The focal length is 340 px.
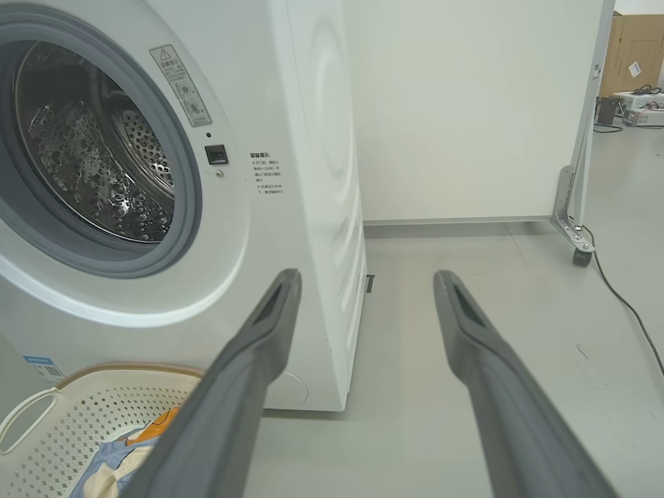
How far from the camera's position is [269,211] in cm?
40.1

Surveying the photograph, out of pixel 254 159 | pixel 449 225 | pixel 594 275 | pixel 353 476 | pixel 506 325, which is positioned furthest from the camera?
pixel 449 225

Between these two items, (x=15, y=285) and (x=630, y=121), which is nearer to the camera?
(x=15, y=285)

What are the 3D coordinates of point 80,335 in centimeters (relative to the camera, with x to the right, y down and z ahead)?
(-41.0, 14.0, 56.1)

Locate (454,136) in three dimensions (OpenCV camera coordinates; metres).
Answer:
(0.327, -0.304, 0.922)

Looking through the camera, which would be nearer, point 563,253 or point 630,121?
point 563,253

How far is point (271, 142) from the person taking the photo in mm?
365

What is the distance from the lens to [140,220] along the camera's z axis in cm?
61.7

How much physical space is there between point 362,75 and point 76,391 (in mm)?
900

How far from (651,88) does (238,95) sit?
3.575 m

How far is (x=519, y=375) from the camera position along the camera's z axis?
73 millimetres

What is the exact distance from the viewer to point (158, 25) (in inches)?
13.60

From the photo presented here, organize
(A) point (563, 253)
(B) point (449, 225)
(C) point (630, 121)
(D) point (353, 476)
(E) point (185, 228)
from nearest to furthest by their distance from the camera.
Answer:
(E) point (185, 228), (D) point (353, 476), (A) point (563, 253), (B) point (449, 225), (C) point (630, 121)

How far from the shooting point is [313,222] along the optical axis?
417mm

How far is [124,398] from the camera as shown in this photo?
59.6 centimetres

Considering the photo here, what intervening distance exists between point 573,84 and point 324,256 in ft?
2.651

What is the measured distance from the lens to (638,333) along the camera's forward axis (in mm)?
654

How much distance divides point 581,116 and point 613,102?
229.7 cm

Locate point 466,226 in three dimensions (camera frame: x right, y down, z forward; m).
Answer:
(0.480, -0.083, 1.206)

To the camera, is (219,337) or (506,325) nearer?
(219,337)

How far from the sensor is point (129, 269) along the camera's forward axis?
499 millimetres

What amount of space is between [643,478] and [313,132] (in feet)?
2.177

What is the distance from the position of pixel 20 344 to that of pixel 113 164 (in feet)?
1.217
